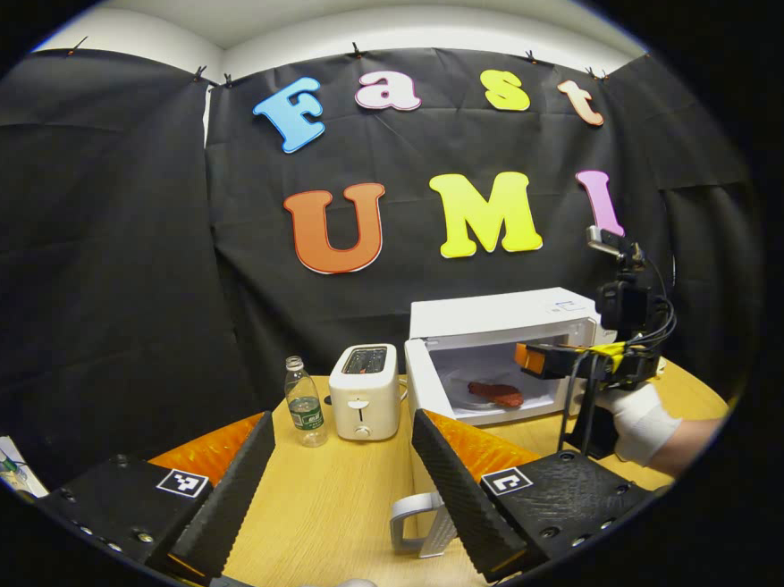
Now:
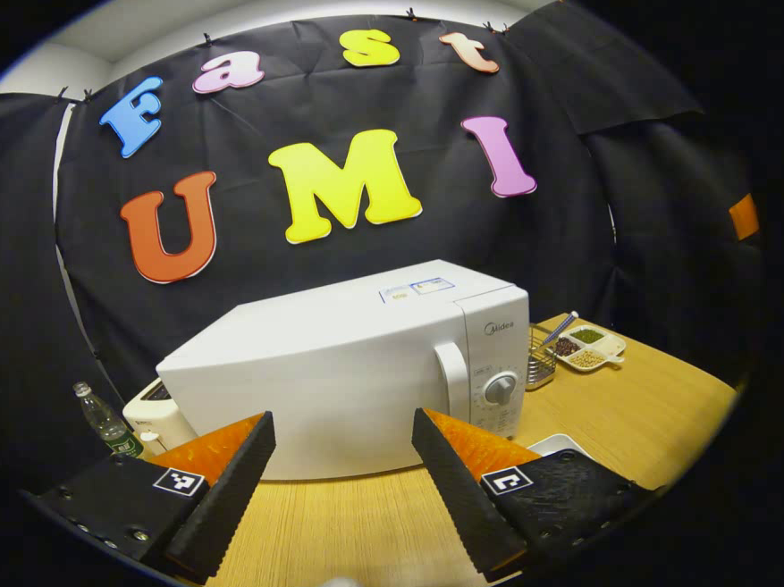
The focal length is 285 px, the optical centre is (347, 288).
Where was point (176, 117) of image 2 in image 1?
[339, 125]
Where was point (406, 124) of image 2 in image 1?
[535, 169]
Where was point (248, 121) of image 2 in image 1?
[411, 145]
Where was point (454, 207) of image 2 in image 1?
[565, 245]
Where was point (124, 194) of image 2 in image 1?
[287, 186]
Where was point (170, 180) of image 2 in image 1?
[338, 183]
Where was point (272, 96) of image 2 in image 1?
[430, 125]
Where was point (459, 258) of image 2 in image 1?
[569, 287]
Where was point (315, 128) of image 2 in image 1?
[466, 161]
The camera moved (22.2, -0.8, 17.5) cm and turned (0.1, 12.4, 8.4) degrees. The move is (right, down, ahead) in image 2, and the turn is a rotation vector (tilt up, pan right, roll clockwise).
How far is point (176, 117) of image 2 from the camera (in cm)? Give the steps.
Same point in image 1: (339, 125)
Lens distortion: too large to triangulate
Depth by eye: about 57.6 cm
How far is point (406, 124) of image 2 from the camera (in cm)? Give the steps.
Same point in image 1: (535, 169)
Lens distortion: too large to triangulate
Depth by eye: about 64.7 cm
